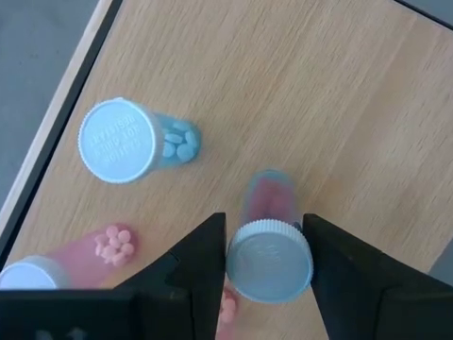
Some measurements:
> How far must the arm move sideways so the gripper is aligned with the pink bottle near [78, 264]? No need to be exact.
left 73 millimeters
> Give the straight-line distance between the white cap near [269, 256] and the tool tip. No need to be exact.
about 22 millimeters
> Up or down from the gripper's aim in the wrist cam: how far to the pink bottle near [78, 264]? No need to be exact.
down 20 millimeters
